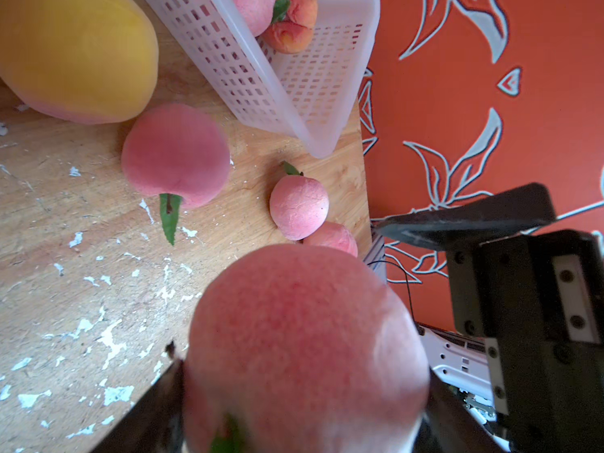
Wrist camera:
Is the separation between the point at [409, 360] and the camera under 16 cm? Yes
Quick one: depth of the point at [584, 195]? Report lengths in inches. Its depth is about 20.2 in.
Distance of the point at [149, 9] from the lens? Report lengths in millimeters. It's 213 mm away.
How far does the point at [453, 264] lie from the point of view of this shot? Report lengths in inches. It's 7.6 in away.
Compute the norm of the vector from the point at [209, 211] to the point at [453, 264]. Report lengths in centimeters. I get 22.0 cm.
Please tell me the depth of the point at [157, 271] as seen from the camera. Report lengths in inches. Estimated at 9.3 in.
